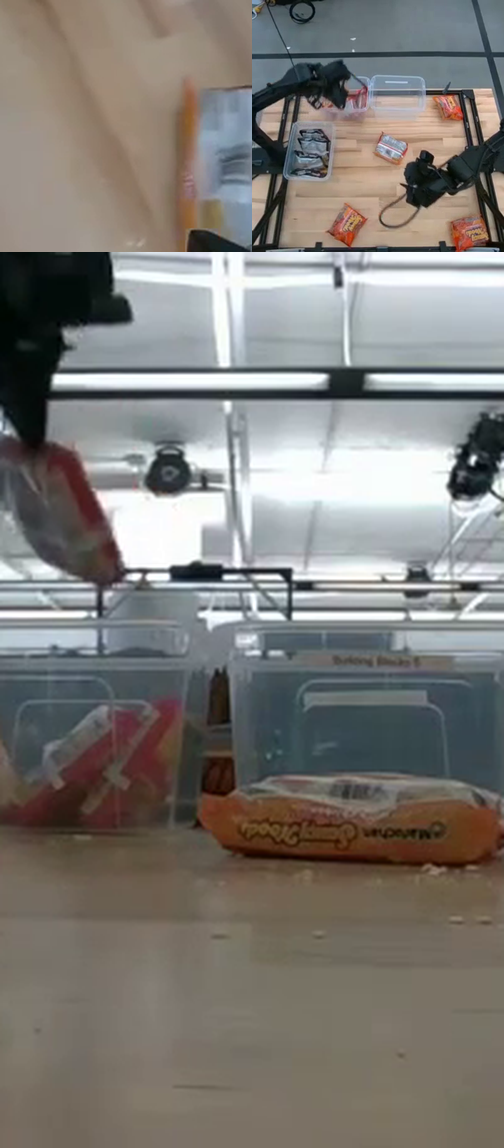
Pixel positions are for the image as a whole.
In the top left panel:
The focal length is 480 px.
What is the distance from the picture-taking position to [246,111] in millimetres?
363

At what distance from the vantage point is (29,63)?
389 millimetres

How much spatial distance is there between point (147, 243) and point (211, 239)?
0.248 m

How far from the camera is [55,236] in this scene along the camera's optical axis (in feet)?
1.091

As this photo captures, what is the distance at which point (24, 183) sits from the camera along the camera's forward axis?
1.131ft

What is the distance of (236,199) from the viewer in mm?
334

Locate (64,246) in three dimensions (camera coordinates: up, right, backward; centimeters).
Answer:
(-8.4, -4.3, -33.1)

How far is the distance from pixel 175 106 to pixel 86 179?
0.096 metres

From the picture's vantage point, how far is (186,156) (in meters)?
0.361

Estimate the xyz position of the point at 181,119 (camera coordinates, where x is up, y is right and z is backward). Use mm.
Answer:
(4, 41, -393)

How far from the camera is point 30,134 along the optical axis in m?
0.363

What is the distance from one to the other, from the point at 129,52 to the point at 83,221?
14.9 centimetres

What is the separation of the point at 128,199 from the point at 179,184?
0.127 feet

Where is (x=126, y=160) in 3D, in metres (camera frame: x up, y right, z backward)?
(-0.026, -0.001, -0.369)

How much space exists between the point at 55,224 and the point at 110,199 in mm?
45

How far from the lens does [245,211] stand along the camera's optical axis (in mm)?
332

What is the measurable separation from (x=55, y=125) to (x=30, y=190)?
0.056m

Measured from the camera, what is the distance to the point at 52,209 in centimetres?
34.1
